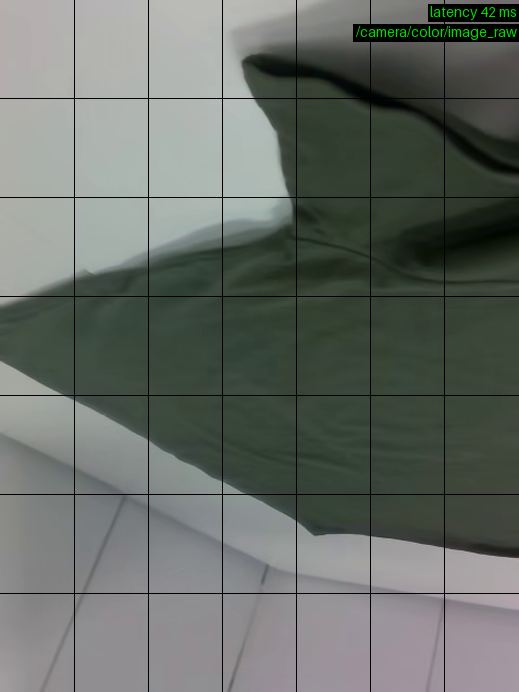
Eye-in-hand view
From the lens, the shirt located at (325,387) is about 464 mm away.
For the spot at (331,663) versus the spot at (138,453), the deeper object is the spot at (331,663).
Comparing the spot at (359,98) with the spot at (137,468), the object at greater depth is the spot at (137,468).
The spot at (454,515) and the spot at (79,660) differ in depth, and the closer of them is the spot at (454,515).
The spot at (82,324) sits 498 mm from the camera.
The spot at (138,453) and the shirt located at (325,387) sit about 417 mm from each other.
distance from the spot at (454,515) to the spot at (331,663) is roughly 627 mm
